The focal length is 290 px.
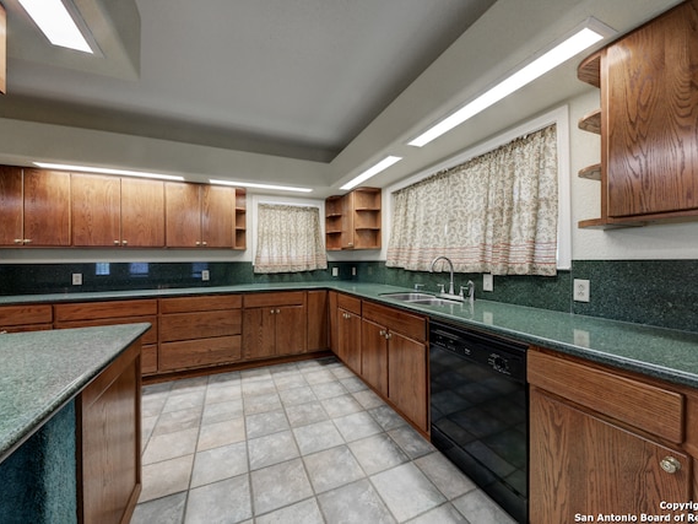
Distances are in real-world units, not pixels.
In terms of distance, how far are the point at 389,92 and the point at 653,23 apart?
165 cm

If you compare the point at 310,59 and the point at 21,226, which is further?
the point at 21,226

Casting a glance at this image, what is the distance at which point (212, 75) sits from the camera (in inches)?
88.6

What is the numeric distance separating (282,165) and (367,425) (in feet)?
9.39

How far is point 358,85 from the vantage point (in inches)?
93.0

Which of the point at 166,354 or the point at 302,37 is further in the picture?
the point at 166,354

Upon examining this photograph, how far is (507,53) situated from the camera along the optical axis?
134 cm

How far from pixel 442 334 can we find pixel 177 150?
121 inches

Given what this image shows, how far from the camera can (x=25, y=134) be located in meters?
2.45

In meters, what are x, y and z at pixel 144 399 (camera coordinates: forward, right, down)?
(2.58, -1.86, 1.24)

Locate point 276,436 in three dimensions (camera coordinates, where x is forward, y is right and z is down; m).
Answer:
(2.04, -0.52, 1.25)

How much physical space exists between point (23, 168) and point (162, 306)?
183 centimetres

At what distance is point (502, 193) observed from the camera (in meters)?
2.15

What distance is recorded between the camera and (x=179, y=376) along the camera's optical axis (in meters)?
3.03

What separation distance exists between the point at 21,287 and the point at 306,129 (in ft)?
11.1

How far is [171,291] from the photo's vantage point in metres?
3.12

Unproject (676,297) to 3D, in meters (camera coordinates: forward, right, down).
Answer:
(1.32, 1.51, 0.16)

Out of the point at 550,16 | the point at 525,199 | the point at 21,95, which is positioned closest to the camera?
the point at 550,16

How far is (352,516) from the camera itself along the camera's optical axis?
4.61 ft

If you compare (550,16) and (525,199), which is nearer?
(550,16)

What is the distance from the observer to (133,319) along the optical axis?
277cm

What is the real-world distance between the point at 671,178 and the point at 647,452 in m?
1.00

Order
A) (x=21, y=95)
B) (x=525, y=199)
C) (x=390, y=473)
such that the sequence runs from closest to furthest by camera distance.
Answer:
(x=390, y=473) < (x=525, y=199) < (x=21, y=95)
